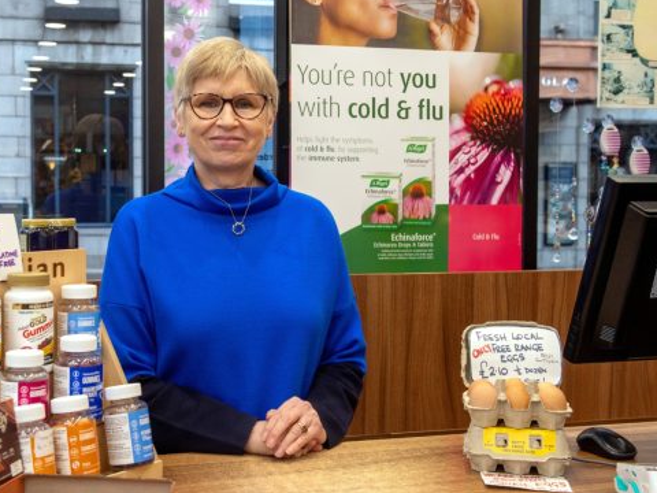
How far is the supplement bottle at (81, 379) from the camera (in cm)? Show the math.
Edge pixels: (95, 335), (95, 418)
True size ≈ 12.3 cm
Size in pixels = 418 − 335 = 83 px
Focal length ≈ 780 px
Depth = focal length × true size ÷ size in pixels = 780 × 12.3 ÷ 83 = 115.6 cm
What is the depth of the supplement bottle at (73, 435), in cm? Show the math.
Edge pixels: (71, 395), (80, 475)
True size ≈ 11.3 cm
Size in pixels = √((80 − 71)² + (475 − 395)²) = 81 px
Depth = focal length × true size ÷ size in pixels = 780 × 11.3 ÷ 81 = 108.8 cm
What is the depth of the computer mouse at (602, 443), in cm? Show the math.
Edge pixels: (578, 434), (637, 454)
True size ≈ 12.1 cm
Size in pixels = √((637 − 578)² + (454 − 434)²) = 62 px
Depth = focal length × true size ÷ size in pixels = 780 × 12.1 ÷ 62 = 152.2 cm
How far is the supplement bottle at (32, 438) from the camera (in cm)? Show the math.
Edge pixels: (31, 404), (41, 474)
True size ≈ 9.7 cm
Size in pixels = √((41 − 31)² + (474 − 404)²) = 71 px
Depth = focal length × true size ÷ size in pixels = 780 × 9.7 ÷ 71 = 106.6 cm
